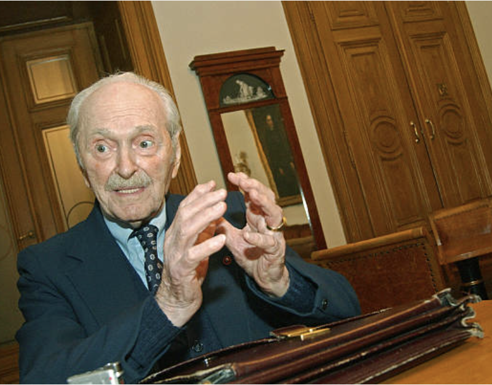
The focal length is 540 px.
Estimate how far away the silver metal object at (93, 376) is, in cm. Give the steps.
Endpoints: (67, 379), (123, 379)
Physical size ≈ 7.3 cm
Apparent size = 123 − 67 = 56 px
Depth = focal length × physical size / apparent size = 540 × 7.3 / 56 = 70.4 cm
